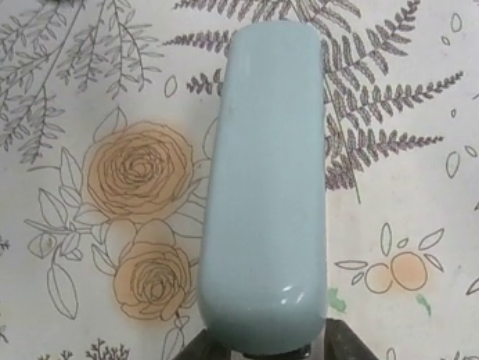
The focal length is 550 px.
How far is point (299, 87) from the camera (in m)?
0.146
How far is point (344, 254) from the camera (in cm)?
17.5
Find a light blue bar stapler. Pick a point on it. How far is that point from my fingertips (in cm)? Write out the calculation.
Where the fingertips would meet: pixel (276, 332), depth ≈ 14.9 cm
Light blue bar stapler: pixel (263, 243), depth ≈ 12.0 cm
Ahead = object depth - fingertip depth = 12.0 - 14.9 = -2.9 cm
Right of the fingertips ≈ -0.3 cm
Down from the fingertips ≈ -2.3 cm
Total distance = √(ahead² + right² + down²) = √((-2.9)² + (-0.3)² + (-2.3)²) = 3.7 cm
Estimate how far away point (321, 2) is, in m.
0.209
